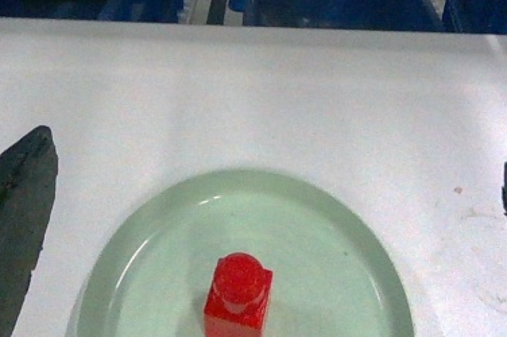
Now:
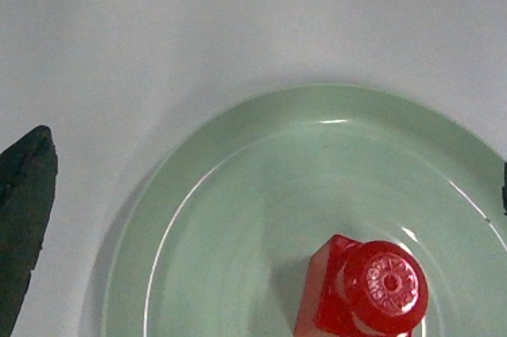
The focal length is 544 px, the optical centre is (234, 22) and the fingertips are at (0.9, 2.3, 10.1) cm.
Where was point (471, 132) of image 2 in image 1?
[329, 193]
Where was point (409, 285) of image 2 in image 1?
[254, 277]
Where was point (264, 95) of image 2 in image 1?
[190, 179]
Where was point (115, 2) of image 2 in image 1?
[96, 129]
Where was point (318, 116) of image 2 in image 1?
[229, 193]
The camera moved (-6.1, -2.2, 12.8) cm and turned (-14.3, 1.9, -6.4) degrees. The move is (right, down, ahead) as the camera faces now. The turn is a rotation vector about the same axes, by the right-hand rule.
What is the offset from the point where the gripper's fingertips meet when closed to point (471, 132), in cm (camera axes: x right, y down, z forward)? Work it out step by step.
In image 1: (329, 193)
Lens distortion: small
With the camera's turn undone = (329, 193) rotated by (14.3, -1.9, 6.4) degrees = (295, 60)
Disparity in x = 295 - 471 = -176 px
Pixels from centre = 295 - 234 = 61 px
Depth = (focal length * move right - pixels from centre * move ahead) / disparity = (544 * (-6.1) - 61 * 12.8) / (-176) = (-3318.4 - 780.8) / (-176) = -4099.2 / (-176) = 23.3 cm
Right of the camera = (x - centre x) * depth / focal length = (471 - 234) * 23.3 / 544 = 10.2 cm
Down from the camera = (y - centre y) * depth / focal length = (132 - 22) * 23.3 / 544 = 4.7 cm
From the fingertips = (right, down, depth) - fingertips = (10.2, 4.7, 23.3) - (0.9, 2.3, 10.1) = (9.3, 2.4, 13.2) cm
Between the fingers? no
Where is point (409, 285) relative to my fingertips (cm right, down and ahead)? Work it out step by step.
In image 1: (254, 277)
Lens distortion: small
With the camera's turn undone = (254, 277) rotated by (14.3, -1.9, 6.4) degrees = (216, 126)
Disparity in x = 216 - 409 = -193 px
Pixels from centre = 216 - 234 = -18 px
Depth = (focal length * move right - pixels from centre * move ahead) / disparity = (544 * (-6.1) - (-18) * 12.8) / (-193) = (-3318.4 - (-230.4)) / (-193) = -3088 / (-193) = 16.0 cm
Right of the camera = (x - centre x) * depth / focal length = (409 - 234) * 16.0 / 544 = 5.1 cm
Down from the camera = (y - centre y) * depth / focal length = (285 - 22) * 16.0 / 544 = 7.7 cm
From the fingertips = (right, down, depth) - fingertips = (5.1, 7.7, 16.0) - (0.9, 2.3, 10.1) = (4.2, 5.4, 5.9) cm
Between the fingers? no
